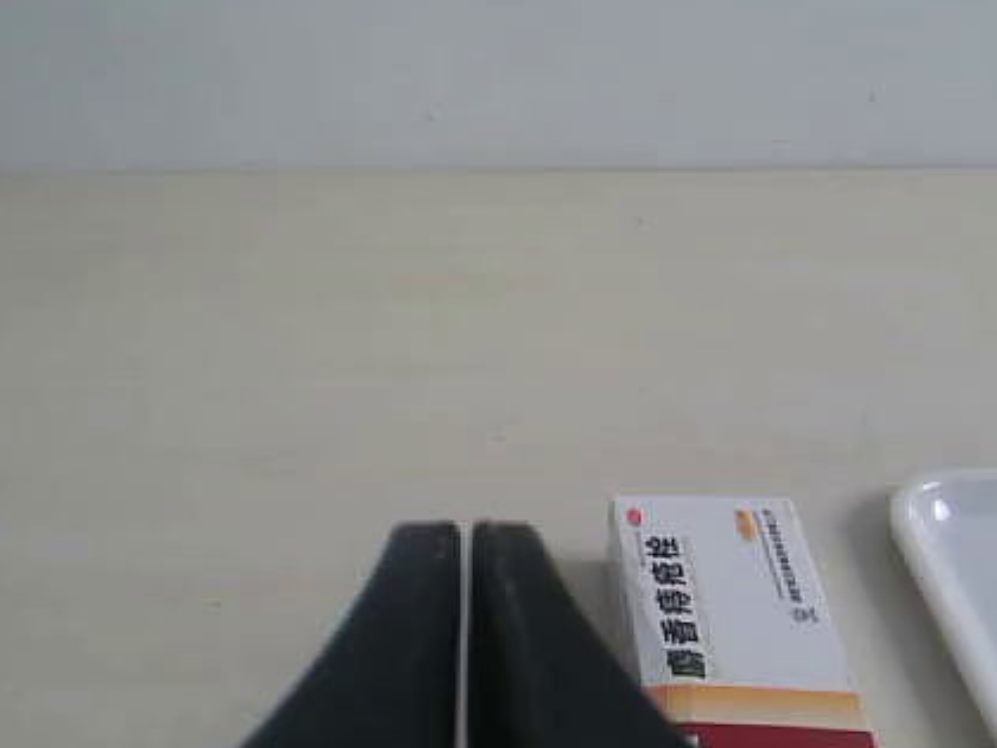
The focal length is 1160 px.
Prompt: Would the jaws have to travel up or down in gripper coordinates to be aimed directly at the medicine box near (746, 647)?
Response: down

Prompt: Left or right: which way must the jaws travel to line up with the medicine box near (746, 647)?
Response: right

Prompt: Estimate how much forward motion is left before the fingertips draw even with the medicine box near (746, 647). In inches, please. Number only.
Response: 6

